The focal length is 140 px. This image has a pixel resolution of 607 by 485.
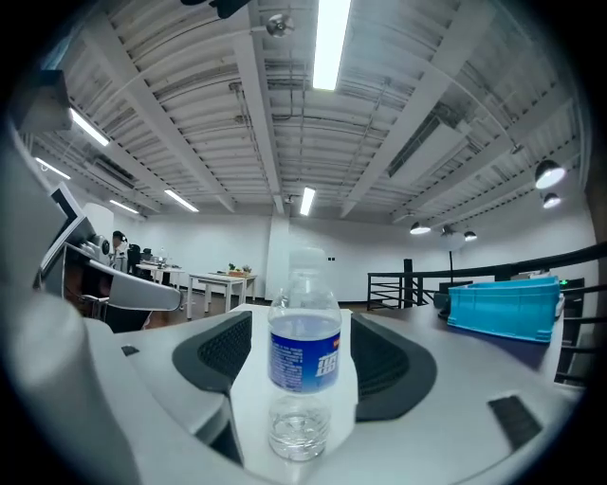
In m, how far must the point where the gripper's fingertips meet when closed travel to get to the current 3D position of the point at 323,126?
2.282

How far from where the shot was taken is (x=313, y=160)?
234.3 cm

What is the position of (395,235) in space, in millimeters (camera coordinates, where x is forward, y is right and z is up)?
(4069, 2959, 224)

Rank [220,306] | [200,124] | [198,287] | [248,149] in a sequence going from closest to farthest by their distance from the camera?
1. [200,124]
2. [248,149]
3. [220,306]
4. [198,287]

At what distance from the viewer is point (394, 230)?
13.433 feet

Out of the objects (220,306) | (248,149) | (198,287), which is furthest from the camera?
(198,287)

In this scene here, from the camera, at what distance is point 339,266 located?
12.629 ft

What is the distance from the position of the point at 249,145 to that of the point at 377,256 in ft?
13.645

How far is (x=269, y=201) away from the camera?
12.838 feet

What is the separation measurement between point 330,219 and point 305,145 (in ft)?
7.722

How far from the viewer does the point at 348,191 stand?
10.686 ft

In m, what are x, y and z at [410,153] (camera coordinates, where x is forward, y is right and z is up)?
(1.644, 1.614, 1.333)

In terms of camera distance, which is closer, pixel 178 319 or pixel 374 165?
pixel 178 319

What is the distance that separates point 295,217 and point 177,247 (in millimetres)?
3839

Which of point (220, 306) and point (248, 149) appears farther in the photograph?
point (220, 306)

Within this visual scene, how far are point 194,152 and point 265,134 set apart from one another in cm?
154.7

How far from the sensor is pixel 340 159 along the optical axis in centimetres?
226.3

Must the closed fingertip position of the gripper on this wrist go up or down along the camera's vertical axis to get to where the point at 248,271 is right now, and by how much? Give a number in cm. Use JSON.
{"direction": "down", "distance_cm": 69.2}

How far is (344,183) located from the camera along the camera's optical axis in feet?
9.562

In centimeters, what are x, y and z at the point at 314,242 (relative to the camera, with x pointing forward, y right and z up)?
(393.9, 32.5, 1.1)

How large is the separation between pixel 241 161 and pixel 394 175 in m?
2.767

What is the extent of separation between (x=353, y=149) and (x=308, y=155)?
2.463 ft

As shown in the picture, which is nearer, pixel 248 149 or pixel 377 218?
pixel 248 149

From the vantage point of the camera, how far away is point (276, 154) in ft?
6.920

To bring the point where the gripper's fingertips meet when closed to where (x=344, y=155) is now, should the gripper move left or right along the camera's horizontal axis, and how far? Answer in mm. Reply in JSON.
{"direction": "right", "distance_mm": 723}

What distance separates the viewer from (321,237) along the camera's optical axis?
397.1 centimetres

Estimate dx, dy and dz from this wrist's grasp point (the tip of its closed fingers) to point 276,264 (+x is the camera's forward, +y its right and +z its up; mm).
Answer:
(3555, -676, -530)
